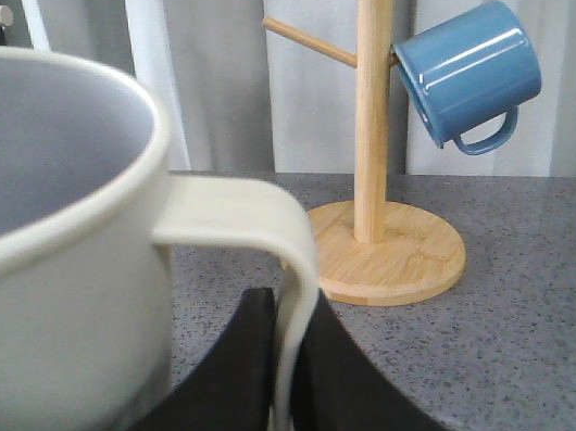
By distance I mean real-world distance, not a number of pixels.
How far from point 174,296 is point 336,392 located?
292 mm

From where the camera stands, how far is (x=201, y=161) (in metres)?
0.562

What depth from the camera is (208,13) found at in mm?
505

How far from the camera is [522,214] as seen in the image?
17.24 inches

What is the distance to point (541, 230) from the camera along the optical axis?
413 mm

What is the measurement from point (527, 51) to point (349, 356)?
0.947ft

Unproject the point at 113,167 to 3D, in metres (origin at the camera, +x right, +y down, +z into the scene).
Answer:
(-0.034, -0.009, 0.105)

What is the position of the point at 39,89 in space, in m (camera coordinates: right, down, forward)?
(-0.048, -0.024, 0.103)

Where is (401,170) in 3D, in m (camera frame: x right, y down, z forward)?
(0.114, -0.045, 0.536)

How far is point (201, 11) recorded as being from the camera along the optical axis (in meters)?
0.501

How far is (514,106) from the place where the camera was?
334mm

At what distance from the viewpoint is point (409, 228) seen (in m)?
0.402

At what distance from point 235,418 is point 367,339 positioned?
0.252 metres

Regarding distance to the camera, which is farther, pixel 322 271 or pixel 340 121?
pixel 340 121

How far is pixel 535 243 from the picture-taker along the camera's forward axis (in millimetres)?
397

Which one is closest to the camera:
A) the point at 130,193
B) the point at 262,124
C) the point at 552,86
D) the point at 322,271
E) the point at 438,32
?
the point at 130,193

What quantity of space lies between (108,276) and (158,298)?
18 mm

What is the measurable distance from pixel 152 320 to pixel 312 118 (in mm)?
447

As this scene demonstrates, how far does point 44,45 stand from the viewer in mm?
513

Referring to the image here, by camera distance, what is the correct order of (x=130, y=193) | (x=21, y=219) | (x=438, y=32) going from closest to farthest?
(x=130, y=193) → (x=21, y=219) → (x=438, y=32)

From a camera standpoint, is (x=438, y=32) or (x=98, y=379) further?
(x=438, y=32)

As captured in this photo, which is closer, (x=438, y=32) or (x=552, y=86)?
(x=438, y=32)

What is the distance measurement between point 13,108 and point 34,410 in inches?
2.41
